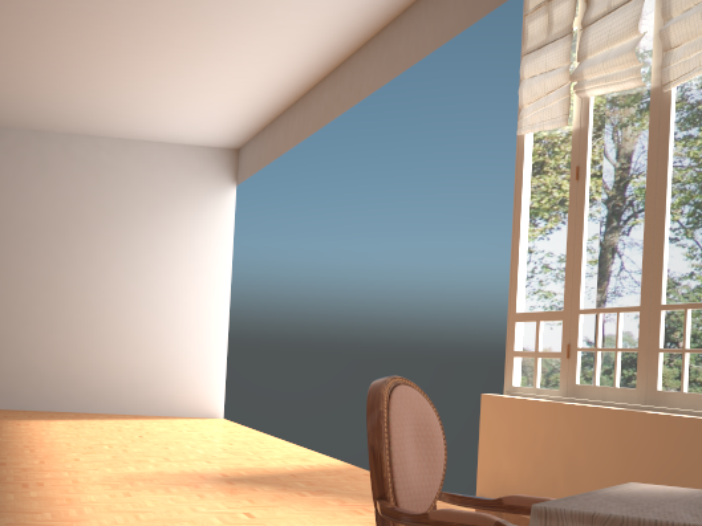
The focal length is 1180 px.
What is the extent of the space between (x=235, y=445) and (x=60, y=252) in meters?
5.73

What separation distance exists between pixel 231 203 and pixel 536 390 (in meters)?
11.0

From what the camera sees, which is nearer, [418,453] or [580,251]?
[418,453]

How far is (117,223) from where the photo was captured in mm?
16937

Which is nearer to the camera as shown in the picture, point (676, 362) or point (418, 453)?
point (418, 453)

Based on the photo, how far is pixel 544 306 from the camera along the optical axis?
6.99 meters

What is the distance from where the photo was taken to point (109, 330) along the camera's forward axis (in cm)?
1680

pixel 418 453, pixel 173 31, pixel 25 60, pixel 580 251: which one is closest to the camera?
pixel 418 453

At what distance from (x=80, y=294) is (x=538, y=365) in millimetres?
10939

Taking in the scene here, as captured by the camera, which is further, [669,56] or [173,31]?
[173,31]

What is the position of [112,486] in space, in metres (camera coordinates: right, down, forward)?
(-1.65, 1.55, 7.98)

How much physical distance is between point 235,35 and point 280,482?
4.59 meters

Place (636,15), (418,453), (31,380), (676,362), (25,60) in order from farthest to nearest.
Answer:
(31,380), (25,60), (636,15), (676,362), (418,453)

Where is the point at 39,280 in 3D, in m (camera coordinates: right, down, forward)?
(-4.44, 0.24, 16.57)

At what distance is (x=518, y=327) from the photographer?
7.31 m

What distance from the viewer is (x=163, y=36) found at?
11464 millimetres

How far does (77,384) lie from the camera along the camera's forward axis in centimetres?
1661

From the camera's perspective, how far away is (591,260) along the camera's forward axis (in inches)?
255

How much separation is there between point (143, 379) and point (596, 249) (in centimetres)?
1145

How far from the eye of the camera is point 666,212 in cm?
578

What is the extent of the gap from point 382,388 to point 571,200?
3.94m

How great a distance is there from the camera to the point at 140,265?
17.0 meters

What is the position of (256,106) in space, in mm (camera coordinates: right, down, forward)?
(-1157, -1907, 14477)
